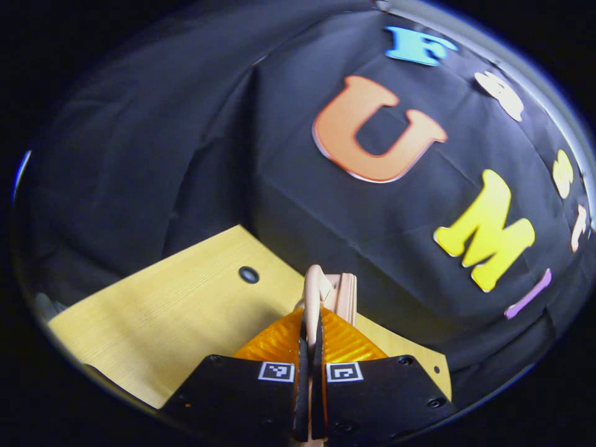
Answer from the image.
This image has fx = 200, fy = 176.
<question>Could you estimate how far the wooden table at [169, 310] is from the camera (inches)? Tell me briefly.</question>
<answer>8.2 in.</answer>
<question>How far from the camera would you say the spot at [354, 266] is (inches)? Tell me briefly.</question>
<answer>Approximately 17.6 in.</answer>
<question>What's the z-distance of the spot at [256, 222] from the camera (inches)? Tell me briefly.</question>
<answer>Depth: 19.1 in.</answer>
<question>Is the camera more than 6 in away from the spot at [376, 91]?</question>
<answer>yes</answer>
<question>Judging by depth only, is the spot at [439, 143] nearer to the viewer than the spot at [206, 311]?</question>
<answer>no</answer>
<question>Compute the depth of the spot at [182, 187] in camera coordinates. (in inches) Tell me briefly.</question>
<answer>19.1 in from the camera.</answer>
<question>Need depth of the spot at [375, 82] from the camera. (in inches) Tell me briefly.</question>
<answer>12.2 in from the camera.</answer>
